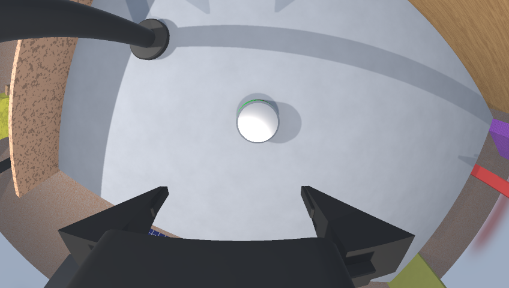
to get to the spot at <179, 197>, which way does the gripper go and how far on each axis
(Unit: centimeters) A rough figure will do. Answer: 17 to the left; 22 down; 32 forward
Does the end effector need a leftward or rightward shift to align with the can? Answer: right
How far would my fingertips travel in a straight line to get to the spot at <350, 78> in centimeters? A rough figure will do. Leave out the unit. Answer: 41
